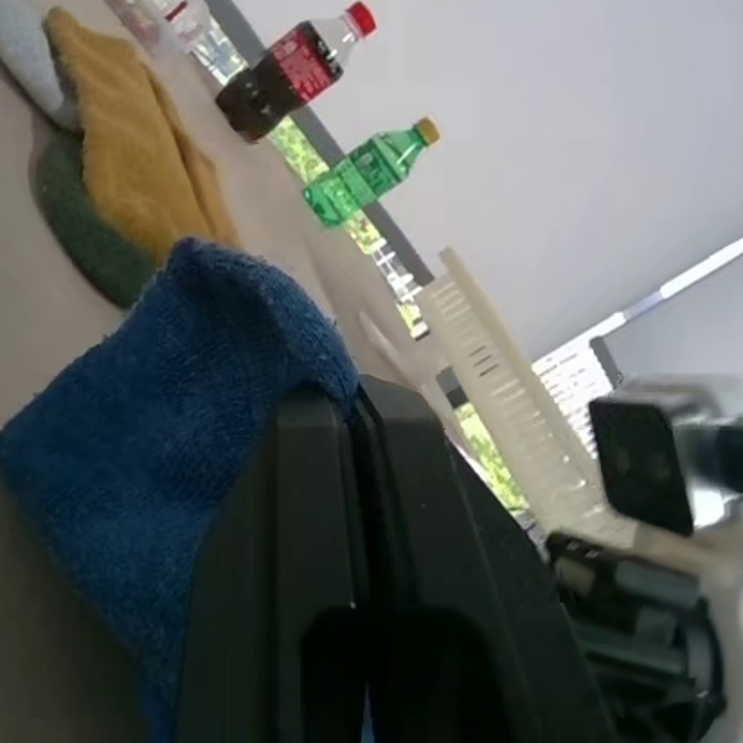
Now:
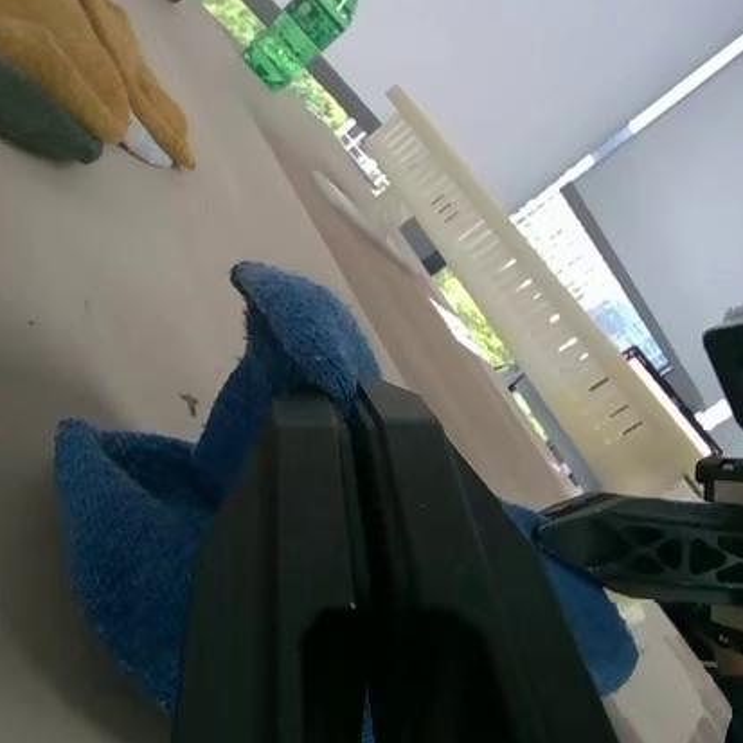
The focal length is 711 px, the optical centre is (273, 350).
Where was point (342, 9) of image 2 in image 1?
[402, 163]
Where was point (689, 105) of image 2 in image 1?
[720, 277]
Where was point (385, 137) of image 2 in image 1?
[435, 294]
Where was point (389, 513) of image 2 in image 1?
on the gripper
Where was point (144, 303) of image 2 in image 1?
hidden
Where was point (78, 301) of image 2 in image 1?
hidden
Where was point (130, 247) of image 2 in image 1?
hidden
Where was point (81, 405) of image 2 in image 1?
hidden
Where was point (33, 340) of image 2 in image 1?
hidden
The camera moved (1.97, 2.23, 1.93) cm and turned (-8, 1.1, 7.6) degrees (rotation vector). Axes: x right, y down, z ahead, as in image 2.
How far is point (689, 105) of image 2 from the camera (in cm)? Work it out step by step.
Same point in image 1: (720, 277)
Lens distortion: too large to triangulate
Depth ≈ 132.2 cm
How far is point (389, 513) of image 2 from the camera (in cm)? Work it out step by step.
Same point in image 1: it moves with the camera, so can't triangulate
Depth ≈ 6.7 cm
